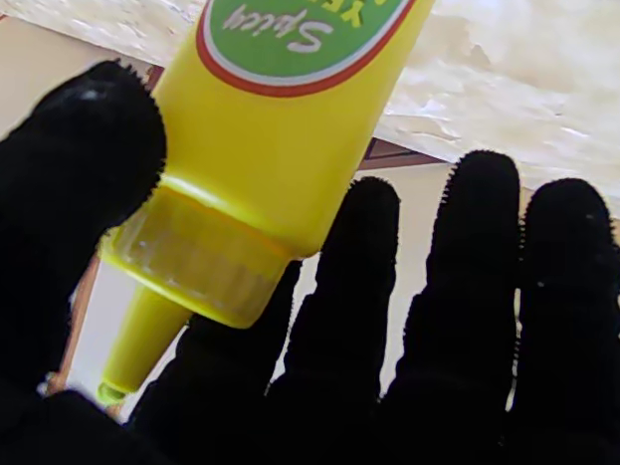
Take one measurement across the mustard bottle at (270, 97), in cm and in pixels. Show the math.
True size: about 4.3 cm
Opposite edges: (179, 54), (368, 144)
Size in the image = sqrt((368 - 179)^2 + (144 - 54)^2) = 209 px
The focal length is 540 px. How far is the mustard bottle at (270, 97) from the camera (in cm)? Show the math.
Depth = focal length * true size / size in the image = 540 * 4.3 / 209 = 11.1 cm
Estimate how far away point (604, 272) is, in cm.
11.2
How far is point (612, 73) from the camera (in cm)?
20.6
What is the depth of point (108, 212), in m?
0.076
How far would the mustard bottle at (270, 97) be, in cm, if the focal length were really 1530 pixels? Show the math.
Depth = focal length * true size / size in the image = 1530 * 4.3 / 209 = 31.5 cm
